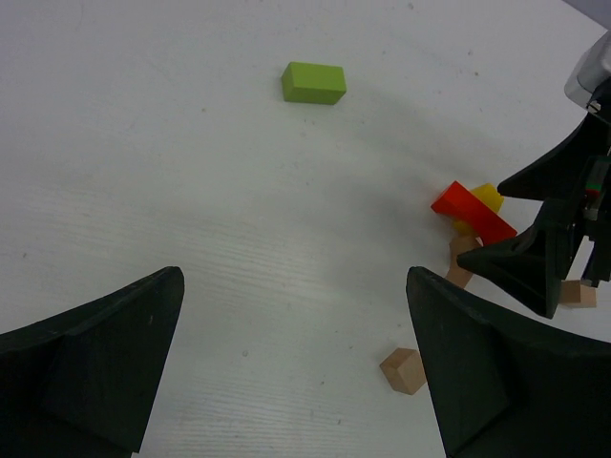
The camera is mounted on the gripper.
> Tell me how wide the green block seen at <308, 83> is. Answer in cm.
3.0 centimeters
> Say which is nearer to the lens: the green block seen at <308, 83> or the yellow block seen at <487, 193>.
the green block
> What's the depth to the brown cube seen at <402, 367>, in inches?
10.9 inches
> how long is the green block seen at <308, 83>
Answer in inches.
2.1 inches
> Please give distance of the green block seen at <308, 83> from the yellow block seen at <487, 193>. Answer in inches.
7.7 inches
